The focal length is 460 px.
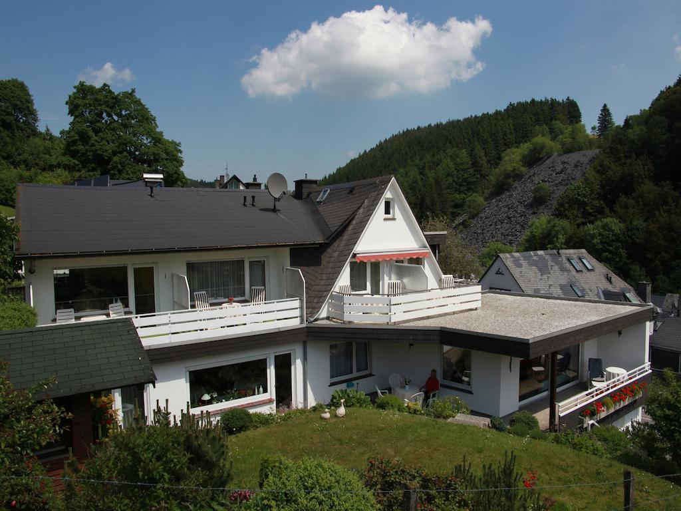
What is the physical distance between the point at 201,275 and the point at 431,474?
36.1ft

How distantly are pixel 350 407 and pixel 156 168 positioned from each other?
1631 inches

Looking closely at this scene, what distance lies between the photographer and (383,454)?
449 inches

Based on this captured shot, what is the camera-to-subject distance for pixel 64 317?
1355 cm

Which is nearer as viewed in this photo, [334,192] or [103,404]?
[103,404]

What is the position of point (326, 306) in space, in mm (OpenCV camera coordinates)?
(-500, 1865, 17016)

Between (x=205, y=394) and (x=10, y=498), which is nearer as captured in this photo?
(x=10, y=498)

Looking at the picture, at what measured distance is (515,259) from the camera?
43.0m

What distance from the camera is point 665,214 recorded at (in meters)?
68.3

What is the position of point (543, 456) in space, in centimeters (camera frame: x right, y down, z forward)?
(520, 515, 1192)

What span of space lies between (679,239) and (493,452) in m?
68.6

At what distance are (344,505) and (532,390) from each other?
13179mm

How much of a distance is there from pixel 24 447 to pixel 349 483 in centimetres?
458

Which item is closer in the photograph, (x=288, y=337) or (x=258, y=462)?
(x=258, y=462)

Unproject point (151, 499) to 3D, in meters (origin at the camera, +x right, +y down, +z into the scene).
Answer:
(-2.54, 3.27, 6.23)

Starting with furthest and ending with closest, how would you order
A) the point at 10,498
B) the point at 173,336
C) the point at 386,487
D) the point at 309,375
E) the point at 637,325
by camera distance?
the point at 637,325
the point at 309,375
the point at 173,336
the point at 386,487
the point at 10,498

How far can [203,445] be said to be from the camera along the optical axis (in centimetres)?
670

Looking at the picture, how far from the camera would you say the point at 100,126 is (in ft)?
154

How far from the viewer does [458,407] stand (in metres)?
14.9

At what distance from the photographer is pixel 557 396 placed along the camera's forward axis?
60.4ft

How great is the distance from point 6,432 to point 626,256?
3021 inches

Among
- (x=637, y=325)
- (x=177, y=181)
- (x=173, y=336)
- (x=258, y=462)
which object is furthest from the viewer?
(x=177, y=181)

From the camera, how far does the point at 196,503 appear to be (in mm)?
6469
